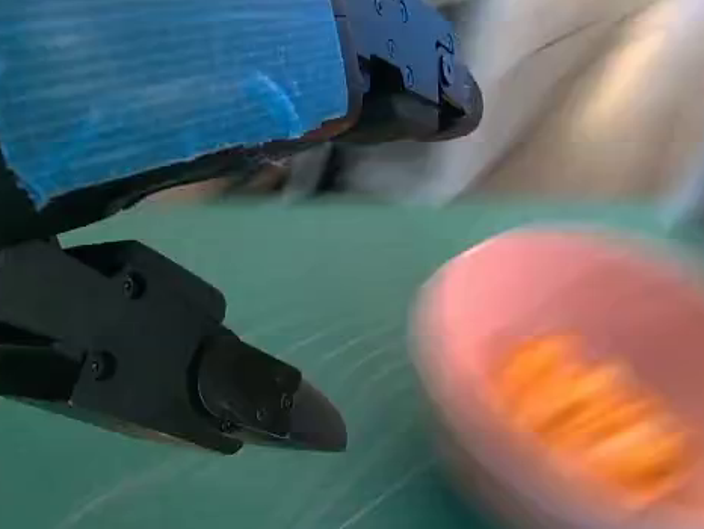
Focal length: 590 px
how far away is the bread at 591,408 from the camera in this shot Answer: roughly 0.310 m
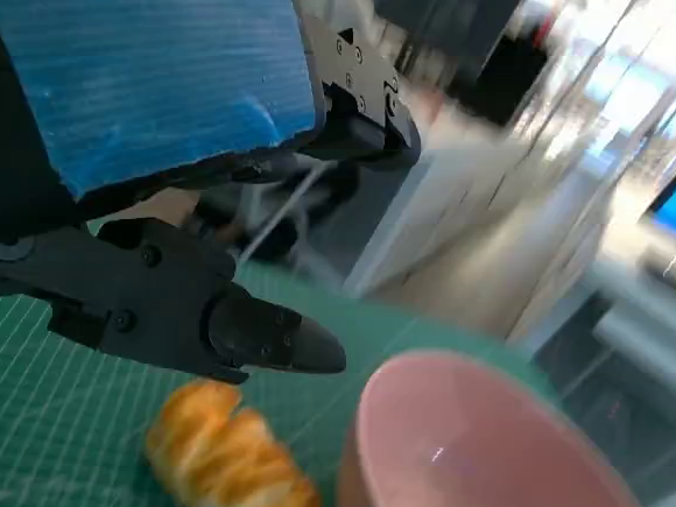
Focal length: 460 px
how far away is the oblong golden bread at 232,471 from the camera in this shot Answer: roughly 0.239 m
